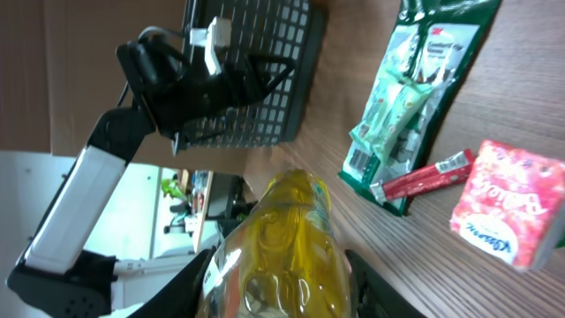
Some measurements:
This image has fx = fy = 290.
(1) Compare the depth of the surface at (123, 151) and the surface at (194, 191). Which is farther?
(1) the surface at (194, 191) (2) the surface at (123, 151)
Solution: (1) the surface at (194, 191)
(2) distance camera the surface at (234, 49)
(1) 22.2 inches (2) 34.9 inches
Solution: (1) 22.2 inches
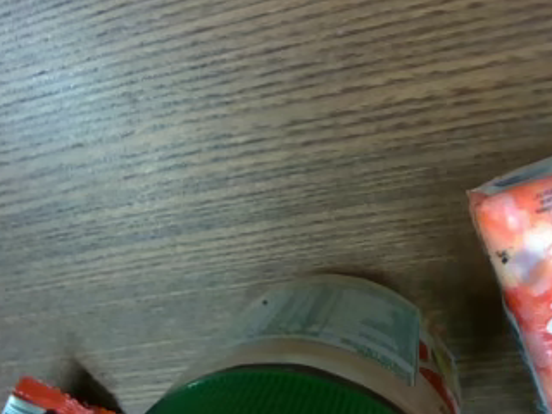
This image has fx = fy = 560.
(3) Compare the depth of the surface at (525, 278) and the surface at (104, 81). Which is farther?
(1) the surface at (525, 278) (2) the surface at (104, 81)
Solution: (2) the surface at (104, 81)
(4) distance camera the surface at (416, 340)
(1) 1.3 inches (2) 4.7 inches (3) 8.8 inches (4) 2.5 inches
Solution: (2) 4.7 inches
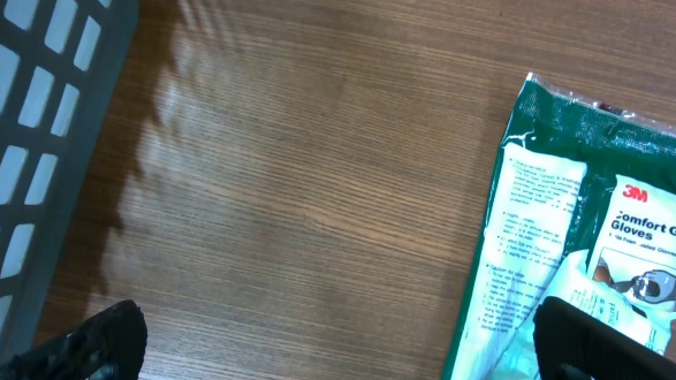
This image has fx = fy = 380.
(5) Compare the depth of the surface at (4, 185) and the surface at (75, 367). Which is farther?
(1) the surface at (75, 367) (2) the surface at (4, 185)
Solution: (2) the surface at (4, 185)
(6) distance camera the surface at (19, 28)
(1) 5.9 inches (2) 3.9 inches
Solution: (1) 5.9 inches
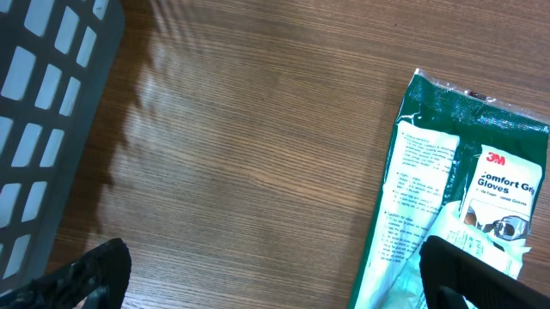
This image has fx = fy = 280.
(7) Compare the depth of the surface at (300, 46) and the surface at (43, 130). Which is farther?
(1) the surface at (43, 130) (2) the surface at (300, 46)
Solution: (2) the surface at (300, 46)
(8) distance camera the surface at (58, 198)
(1) 4.0 inches (2) 8.6 inches
Solution: (2) 8.6 inches
